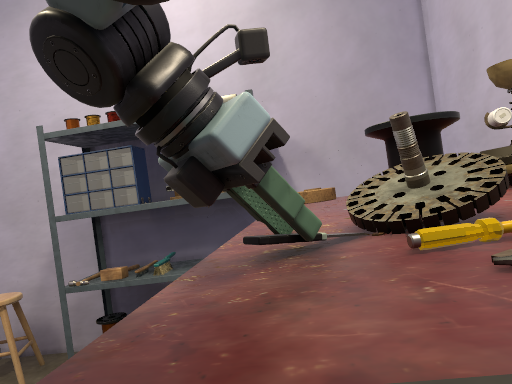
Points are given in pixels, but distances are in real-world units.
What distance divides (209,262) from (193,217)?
195.5 centimetres

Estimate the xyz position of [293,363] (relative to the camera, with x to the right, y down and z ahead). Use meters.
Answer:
(0.012, 0.056, 0.125)

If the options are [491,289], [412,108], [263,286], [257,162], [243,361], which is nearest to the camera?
[243,361]

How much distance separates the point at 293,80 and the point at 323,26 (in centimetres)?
34.3

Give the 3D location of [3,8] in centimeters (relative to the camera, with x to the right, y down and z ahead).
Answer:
(-157.7, -114.6, 239.9)

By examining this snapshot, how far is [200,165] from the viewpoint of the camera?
28.4 cm

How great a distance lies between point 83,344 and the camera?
236.7 cm

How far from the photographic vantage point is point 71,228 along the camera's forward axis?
236.6 centimetres

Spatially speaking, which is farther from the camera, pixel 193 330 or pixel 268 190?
pixel 268 190

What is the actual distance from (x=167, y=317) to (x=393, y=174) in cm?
35.3

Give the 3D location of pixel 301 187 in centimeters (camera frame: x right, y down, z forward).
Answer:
(26.0, -2.6, 219.8)

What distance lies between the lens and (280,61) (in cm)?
220.3

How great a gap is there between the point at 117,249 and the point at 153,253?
8.98 inches

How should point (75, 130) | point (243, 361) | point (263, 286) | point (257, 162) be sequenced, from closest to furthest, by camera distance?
1. point (243, 361)
2. point (263, 286)
3. point (257, 162)
4. point (75, 130)

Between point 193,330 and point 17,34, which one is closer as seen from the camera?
point 193,330

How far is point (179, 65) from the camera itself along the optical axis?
27.0 cm

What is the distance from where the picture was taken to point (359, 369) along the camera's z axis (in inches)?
4.54

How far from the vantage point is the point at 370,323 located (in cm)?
15.0

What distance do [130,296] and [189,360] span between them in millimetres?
2379

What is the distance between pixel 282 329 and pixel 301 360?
31 mm

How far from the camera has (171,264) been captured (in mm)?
2191

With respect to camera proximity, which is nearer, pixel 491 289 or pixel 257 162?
pixel 491 289

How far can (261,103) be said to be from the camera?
221.9cm
